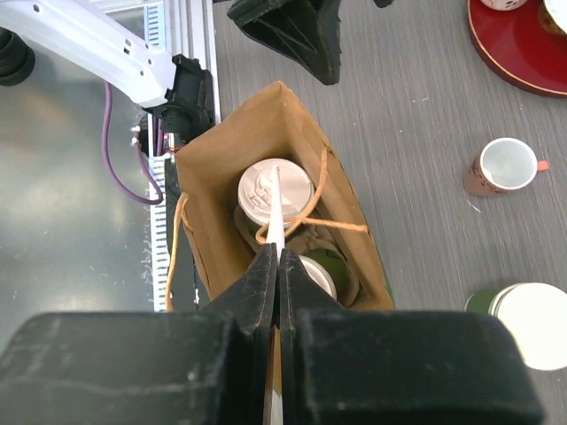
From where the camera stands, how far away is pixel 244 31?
0.213m

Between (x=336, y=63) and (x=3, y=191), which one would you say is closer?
(x=336, y=63)

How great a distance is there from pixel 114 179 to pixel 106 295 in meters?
0.221

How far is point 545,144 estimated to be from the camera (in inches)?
20.52

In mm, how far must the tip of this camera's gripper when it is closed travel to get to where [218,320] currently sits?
112

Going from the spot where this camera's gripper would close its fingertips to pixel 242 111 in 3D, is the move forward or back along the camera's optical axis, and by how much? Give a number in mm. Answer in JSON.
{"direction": "forward", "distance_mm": 144}

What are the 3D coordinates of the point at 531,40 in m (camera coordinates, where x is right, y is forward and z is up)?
(0.393, 0.548, 0.274)

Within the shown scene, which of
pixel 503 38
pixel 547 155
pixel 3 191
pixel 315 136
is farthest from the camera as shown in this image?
pixel 3 191

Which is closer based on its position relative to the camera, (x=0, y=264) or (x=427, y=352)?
(x=427, y=352)

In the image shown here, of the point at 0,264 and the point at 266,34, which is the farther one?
the point at 0,264

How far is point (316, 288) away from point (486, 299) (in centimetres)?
41.8

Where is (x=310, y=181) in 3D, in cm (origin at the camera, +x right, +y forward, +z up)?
(3.0, 40.2, 3.6)

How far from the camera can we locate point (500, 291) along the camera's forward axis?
39.7cm

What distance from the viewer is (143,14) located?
2.074ft

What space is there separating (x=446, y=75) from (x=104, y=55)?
49.4 cm

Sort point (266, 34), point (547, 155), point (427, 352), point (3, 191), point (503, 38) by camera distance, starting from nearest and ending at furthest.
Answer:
point (427, 352) → point (266, 34) → point (547, 155) → point (503, 38) → point (3, 191)

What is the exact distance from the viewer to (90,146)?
59.4 cm

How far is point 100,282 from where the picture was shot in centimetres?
55.0

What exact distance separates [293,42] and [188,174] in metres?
0.152

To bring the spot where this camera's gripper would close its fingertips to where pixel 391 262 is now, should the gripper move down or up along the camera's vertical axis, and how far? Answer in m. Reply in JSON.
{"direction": "down", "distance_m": 0.057}

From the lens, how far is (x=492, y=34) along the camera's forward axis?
1.827 ft

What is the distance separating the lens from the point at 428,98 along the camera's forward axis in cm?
55.2

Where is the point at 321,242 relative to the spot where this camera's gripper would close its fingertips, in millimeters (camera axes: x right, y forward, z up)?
(53, 335, -24)

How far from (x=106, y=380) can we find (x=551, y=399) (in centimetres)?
61.8

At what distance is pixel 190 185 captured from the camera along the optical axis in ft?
1.029

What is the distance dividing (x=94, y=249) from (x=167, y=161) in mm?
186

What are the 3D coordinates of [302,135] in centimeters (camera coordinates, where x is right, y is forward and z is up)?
(1.7, 33.1, 7.3)
